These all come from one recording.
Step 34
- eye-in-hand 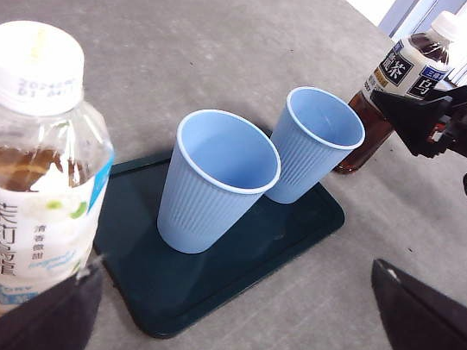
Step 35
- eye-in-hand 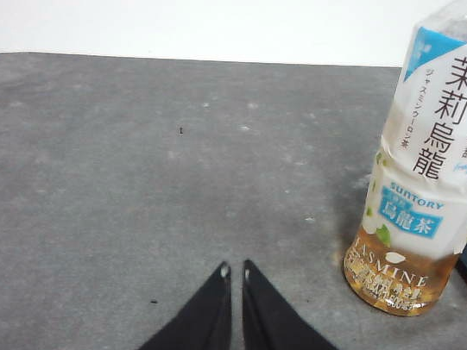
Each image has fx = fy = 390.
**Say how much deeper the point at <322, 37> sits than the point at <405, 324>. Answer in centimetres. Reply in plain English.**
The difference in camera distance, the point at <322, 37> minus the point at <405, 324>, is 43.9cm.

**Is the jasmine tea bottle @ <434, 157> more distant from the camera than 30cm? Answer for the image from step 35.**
No

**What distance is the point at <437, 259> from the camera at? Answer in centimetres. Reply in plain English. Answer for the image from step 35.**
The distance from the camera to the point at <437, 259> is 22.5cm.

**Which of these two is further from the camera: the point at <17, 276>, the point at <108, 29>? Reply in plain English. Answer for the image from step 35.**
Of the point at <17, 276> and the point at <108, 29>, the more remote from the camera is the point at <108, 29>.

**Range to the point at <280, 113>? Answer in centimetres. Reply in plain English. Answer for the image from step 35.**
The point at <280, 113> is at a depth of 52.1cm.

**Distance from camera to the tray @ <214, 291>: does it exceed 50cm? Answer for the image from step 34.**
No

